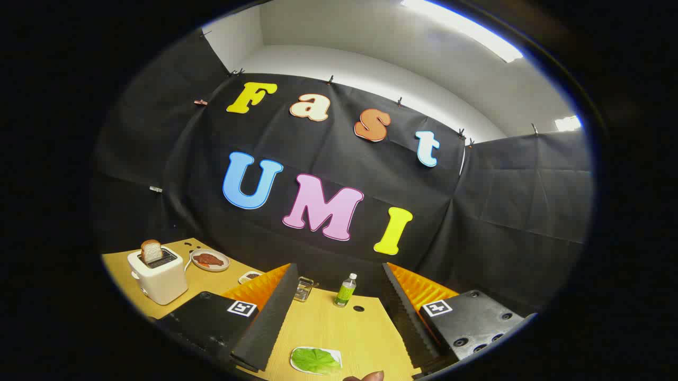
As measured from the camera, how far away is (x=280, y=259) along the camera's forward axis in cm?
79.5

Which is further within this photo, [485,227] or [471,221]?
[471,221]

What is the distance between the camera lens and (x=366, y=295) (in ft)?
2.77

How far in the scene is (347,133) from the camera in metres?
0.87

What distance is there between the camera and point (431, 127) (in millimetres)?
940

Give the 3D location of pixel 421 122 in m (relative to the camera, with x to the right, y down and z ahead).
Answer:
(0.493, -0.550, 0.934)

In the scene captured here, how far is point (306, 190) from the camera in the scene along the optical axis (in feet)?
2.73

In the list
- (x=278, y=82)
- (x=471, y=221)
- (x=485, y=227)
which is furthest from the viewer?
(x=278, y=82)

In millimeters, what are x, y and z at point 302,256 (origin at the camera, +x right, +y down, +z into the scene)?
(-208, 340, 811)

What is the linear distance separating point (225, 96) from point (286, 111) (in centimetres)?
57.5

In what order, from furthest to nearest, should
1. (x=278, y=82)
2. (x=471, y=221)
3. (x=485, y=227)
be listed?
1. (x=278, y=82)
2. (x=471, y=221)
3. (x=485, y=227)

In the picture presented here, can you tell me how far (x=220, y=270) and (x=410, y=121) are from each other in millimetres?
1366

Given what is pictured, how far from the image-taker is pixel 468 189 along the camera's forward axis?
33.66 inches

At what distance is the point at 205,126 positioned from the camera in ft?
2.51

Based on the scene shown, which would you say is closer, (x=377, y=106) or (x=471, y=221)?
(x=471, y=221)

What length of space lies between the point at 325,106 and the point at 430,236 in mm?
1066

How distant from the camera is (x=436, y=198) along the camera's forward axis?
3.024 feet

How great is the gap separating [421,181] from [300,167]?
66.8 cm

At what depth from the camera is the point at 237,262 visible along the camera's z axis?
71.9 centimetres

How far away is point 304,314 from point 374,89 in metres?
1.50

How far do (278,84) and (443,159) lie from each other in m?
1.20

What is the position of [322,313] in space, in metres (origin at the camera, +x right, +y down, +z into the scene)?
(-0.086, 0.536, 0.549)
